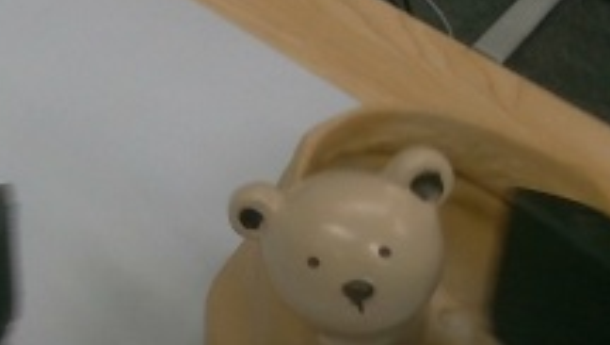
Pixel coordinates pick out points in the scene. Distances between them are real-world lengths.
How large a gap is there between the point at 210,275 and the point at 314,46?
0.152m

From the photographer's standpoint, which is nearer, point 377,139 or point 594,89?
point 377,139

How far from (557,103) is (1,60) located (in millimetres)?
258

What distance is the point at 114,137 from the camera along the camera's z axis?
0.716ft

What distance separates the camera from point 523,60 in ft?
4.570

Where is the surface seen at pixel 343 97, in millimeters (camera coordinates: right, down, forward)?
(14, -31, 260)

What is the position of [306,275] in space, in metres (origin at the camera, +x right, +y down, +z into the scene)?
(0.000, 0.016, 0.096)

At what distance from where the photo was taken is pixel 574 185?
0.135 m

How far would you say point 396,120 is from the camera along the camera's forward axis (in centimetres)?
13.7

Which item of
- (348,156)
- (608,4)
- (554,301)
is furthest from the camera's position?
(608,4)

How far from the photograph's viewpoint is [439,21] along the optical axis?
1424 millimetres

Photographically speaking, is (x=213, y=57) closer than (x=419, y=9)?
Yes

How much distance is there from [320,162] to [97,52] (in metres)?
0.159

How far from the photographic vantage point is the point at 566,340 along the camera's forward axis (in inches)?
3.18

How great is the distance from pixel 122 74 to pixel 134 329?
0.108m

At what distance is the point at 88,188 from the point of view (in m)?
0.203

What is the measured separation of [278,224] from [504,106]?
0.248 metres

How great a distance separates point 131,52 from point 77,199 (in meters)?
0.076

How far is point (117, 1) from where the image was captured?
0.867 ft

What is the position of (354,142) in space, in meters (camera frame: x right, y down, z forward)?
(0.010, -0.006, 0.135)

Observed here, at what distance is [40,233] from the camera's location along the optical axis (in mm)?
188

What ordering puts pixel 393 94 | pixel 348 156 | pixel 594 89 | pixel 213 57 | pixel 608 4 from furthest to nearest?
pixel 608 4 > pixel 594 89 > pixel 393 94 > pixel 213 57 > pixel 348 156

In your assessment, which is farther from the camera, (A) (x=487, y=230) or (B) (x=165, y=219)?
(B) (x=165, y=219)
